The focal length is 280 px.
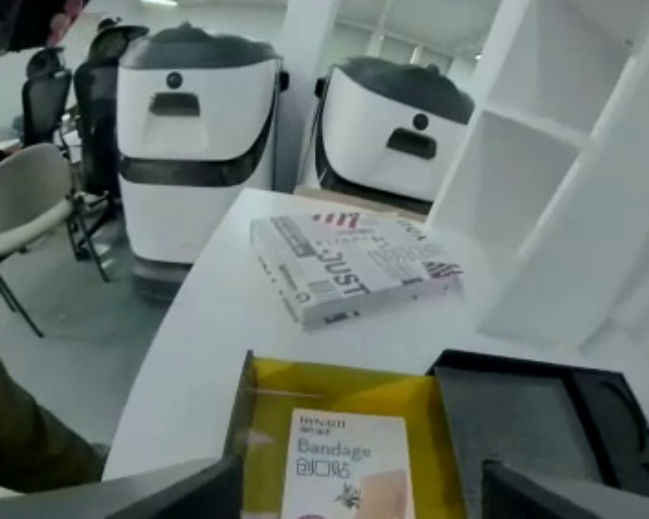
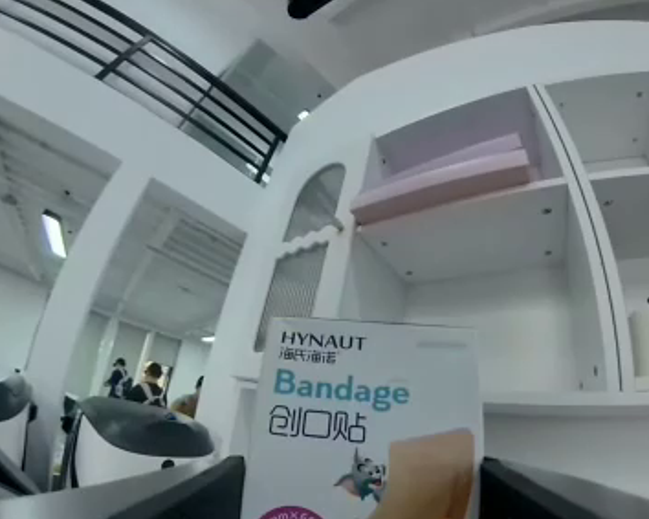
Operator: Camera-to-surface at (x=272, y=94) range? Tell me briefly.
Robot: Roughly 3810 mm from the viewpoint.
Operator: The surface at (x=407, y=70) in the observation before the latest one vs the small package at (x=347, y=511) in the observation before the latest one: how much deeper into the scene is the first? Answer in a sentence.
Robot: I'd say 683 mm.
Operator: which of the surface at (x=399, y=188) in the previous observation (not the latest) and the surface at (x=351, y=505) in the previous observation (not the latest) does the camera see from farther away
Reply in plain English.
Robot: Looks like the surface at (x=399, y=188) in the previous observation (not the latest).
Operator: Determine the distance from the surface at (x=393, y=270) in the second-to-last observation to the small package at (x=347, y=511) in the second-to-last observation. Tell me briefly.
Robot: About 254 mm.
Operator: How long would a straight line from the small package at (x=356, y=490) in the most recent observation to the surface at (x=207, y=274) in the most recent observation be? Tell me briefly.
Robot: Roughly 2966 mm in a straight line.
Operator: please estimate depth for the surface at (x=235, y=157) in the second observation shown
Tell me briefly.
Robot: 2574 mm, roughly.
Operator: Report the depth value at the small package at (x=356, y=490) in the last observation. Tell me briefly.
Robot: 62 mm from the camera.
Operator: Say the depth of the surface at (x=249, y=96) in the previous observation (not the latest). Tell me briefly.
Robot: 856 mm from the camera.
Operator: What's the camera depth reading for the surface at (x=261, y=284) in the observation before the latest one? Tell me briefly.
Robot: 315 mm.
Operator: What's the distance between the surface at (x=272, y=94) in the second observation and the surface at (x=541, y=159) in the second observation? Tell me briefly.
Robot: About 4099 mm, straight-line.
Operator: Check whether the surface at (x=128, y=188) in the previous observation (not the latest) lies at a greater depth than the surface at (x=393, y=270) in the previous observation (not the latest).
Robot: yes
